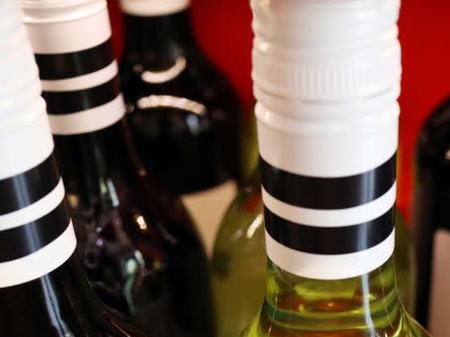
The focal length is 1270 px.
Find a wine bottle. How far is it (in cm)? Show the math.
Pixel: (252, 263)
Edges: (211, 265), (412, 253)
Size in the image = sqrt((412 - 211)^2 + (265 - 253)^2) = 201 px
Physical size ≈ 6.5 cm
Depth = focal length * physical size / size in the image = 1270 * 6.5 / 201 = 41.1 cm
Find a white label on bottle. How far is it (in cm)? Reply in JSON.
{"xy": [449, 295], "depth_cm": 42.7}
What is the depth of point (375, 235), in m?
0.289
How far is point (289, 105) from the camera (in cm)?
27.1
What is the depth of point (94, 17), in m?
0.327
